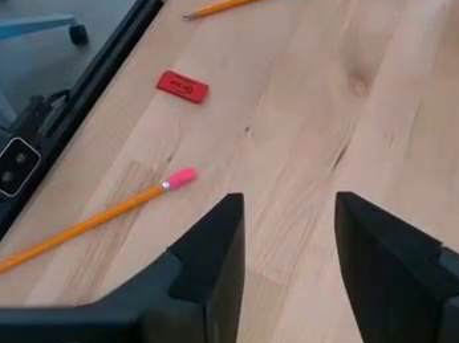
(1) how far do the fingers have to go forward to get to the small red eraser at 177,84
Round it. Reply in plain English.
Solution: The approach-axis offset between the TCP and the small red eraser at 177,84 is 12 inches.
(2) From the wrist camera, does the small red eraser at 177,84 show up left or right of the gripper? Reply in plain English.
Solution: The small red eraser at 177,84 is positioned to the gripper's left.
